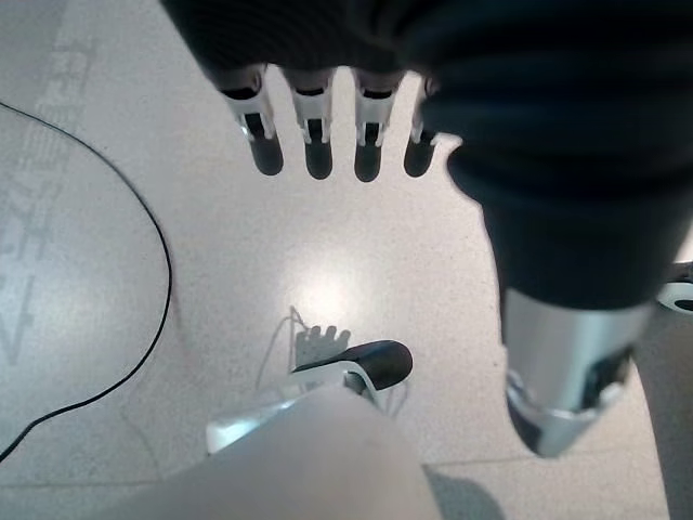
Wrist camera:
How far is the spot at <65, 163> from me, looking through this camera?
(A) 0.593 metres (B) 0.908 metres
A
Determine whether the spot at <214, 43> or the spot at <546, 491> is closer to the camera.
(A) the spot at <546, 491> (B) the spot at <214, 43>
B
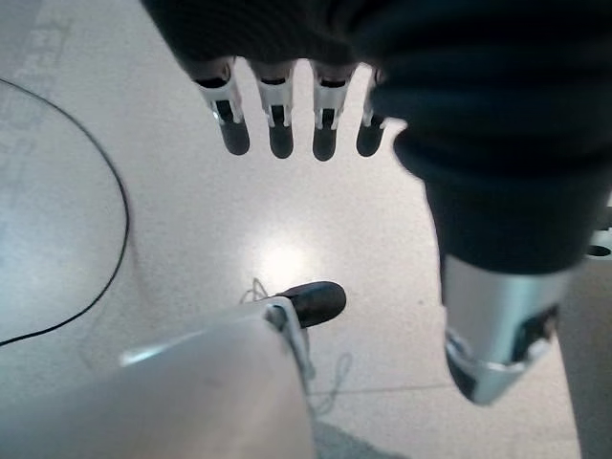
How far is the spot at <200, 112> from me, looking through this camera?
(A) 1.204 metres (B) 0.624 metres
B
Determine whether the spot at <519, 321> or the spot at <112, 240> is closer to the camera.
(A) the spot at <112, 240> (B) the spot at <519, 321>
B
